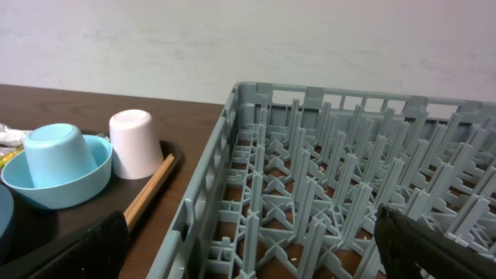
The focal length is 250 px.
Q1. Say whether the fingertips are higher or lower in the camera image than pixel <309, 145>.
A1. lower

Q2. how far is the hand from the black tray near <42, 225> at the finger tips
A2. 309 mm

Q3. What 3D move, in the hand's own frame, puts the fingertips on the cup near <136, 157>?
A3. 152 mm left, 97 mm down and 232 mm forward

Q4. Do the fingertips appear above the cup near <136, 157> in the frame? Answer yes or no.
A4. no

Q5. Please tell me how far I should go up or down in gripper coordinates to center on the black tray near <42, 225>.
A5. 139 mm down

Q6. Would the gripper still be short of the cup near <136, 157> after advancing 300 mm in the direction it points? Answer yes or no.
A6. no

